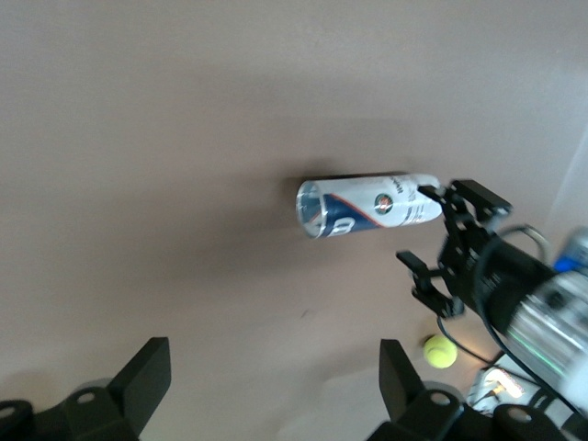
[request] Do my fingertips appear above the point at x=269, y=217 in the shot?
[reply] no
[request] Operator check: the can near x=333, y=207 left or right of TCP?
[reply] right
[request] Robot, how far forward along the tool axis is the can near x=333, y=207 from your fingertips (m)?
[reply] 0.278 meters
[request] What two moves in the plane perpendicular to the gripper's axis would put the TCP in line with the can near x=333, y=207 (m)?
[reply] right 0.055 meters, up 0.059 meters
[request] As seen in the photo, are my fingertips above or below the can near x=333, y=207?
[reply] below
